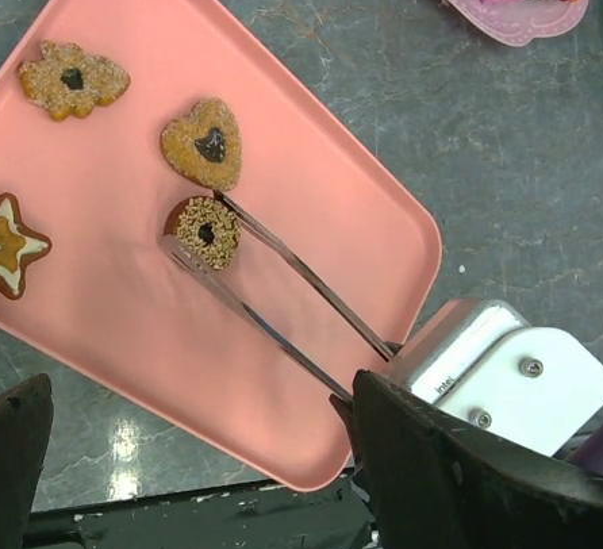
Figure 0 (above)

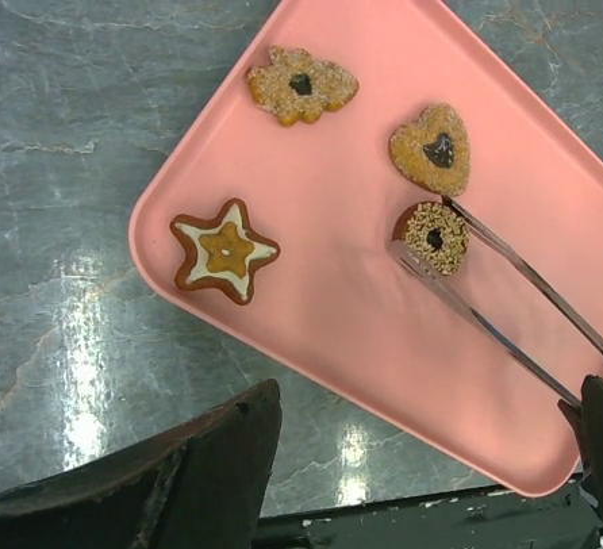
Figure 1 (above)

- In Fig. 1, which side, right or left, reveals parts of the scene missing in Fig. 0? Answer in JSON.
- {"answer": "left"}
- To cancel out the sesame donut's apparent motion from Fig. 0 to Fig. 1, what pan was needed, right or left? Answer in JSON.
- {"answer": "right"}
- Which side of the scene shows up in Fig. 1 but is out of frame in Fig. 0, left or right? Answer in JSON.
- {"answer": "left"}
